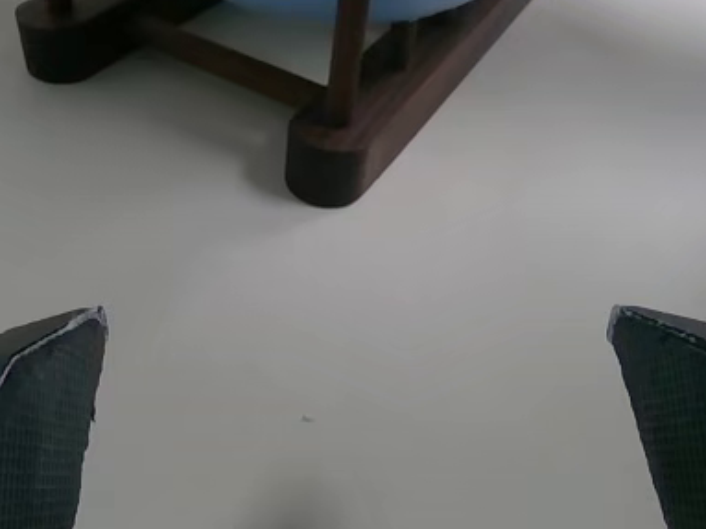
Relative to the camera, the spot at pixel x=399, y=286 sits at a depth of 7 inches.
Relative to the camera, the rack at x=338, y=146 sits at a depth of 8 inches.
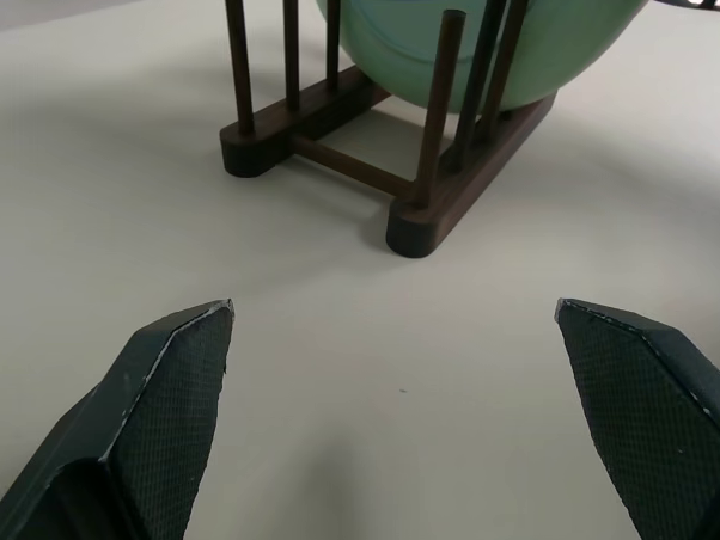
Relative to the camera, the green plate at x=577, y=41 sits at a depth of 9 inches.
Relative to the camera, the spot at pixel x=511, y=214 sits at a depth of 9 inches.
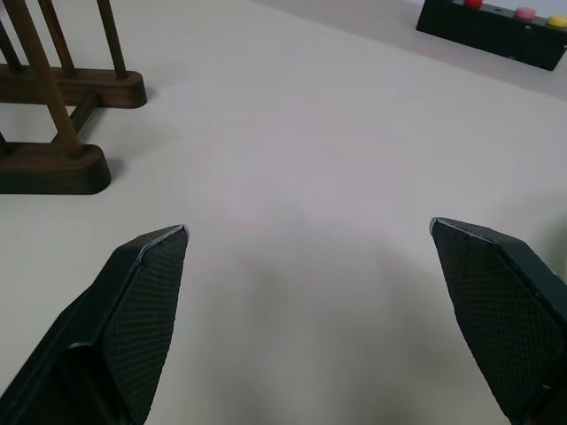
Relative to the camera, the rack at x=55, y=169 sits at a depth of 7 inches.
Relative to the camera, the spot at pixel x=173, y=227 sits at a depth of 4 inches.
